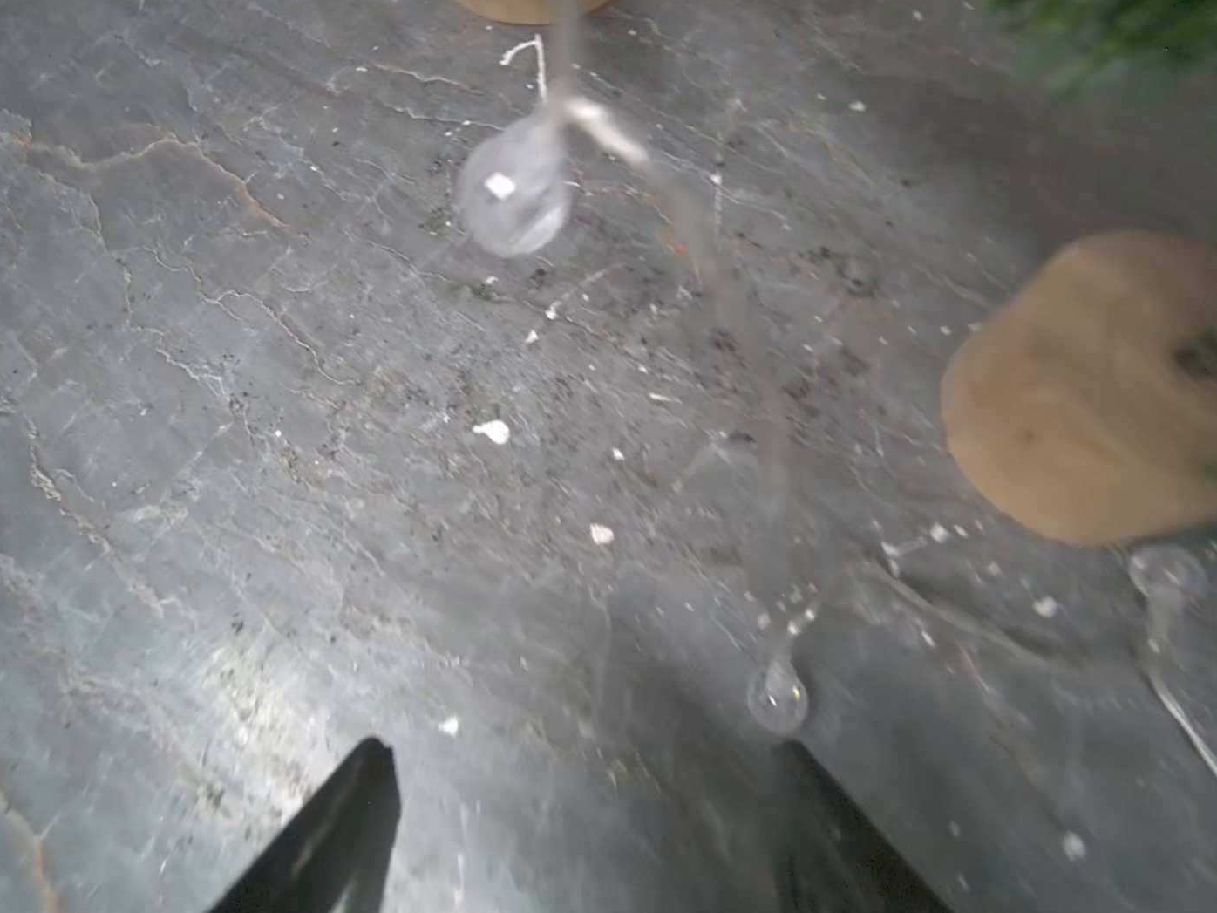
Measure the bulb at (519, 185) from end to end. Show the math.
True span ≈ 4.7 cm
Opposite edges: (456, 193), (566, 180)
Apparent span = √((566 − 456)² + (193 − 180)²) = 111 px
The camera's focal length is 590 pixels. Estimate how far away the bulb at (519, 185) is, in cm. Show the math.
Depth = focal length × true span ÷ apparent span = 590 × 4.7 ÷ 111 = 25.0 cm
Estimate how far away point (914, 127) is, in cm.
25.8
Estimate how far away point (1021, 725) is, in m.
0.175
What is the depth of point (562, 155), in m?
0.255
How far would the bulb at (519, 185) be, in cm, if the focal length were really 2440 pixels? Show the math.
Depth = focal length × true span ÷ apparent span = 2440 × 4.7 ÷ 111 = 103.3 cm
